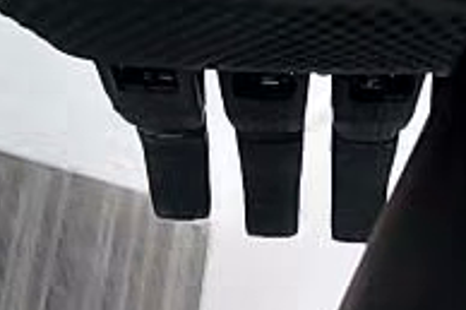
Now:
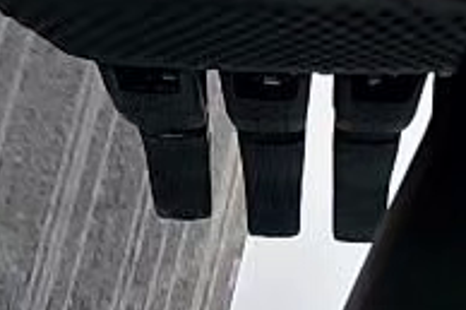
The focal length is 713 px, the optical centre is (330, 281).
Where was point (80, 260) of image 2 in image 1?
out of view
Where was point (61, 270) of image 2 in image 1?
out of view
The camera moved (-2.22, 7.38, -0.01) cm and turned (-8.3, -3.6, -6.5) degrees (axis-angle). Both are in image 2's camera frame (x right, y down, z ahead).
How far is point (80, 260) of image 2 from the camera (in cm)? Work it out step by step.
Same point in image 1: out of view, so can't triangulate
Depth ≈ 58.7 cm
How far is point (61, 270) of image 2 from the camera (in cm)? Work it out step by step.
Same point in image 1: out of view, so can't triangulate
Depth ≈ 58.0 cm
